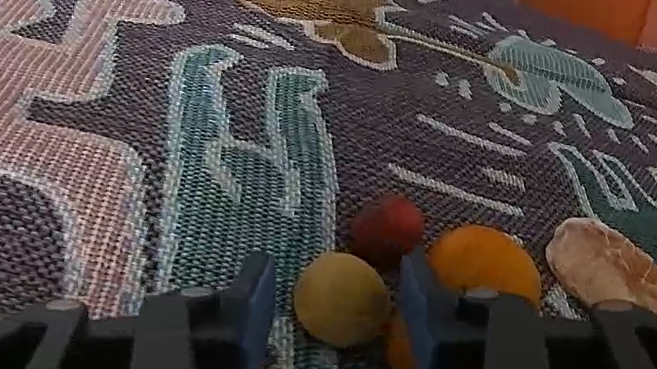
Jaw opening for the small round yellow-brown fruit at (341, 297)? Tell me briefly. In reality, the small round yellow-brown fruit at (341, 297) is 2.7 centimetres wide.
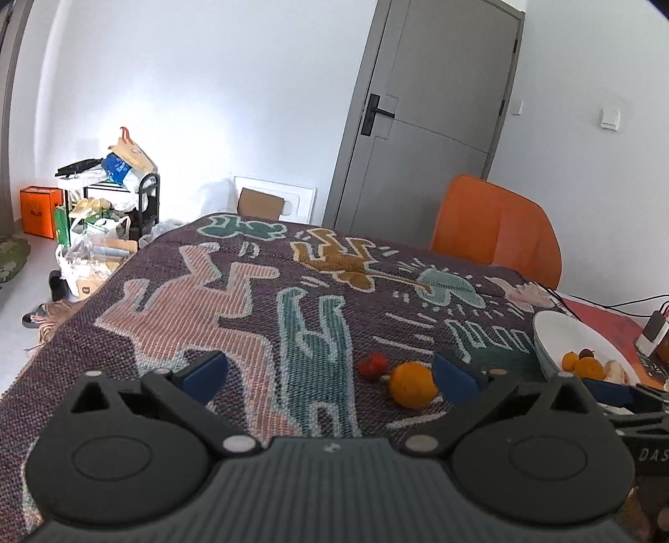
Jaw opening for the red fruit at (372, 364)? Tell me briefly. In reality, the red fruit at (372, 364) is 2.4 centimetres wide.
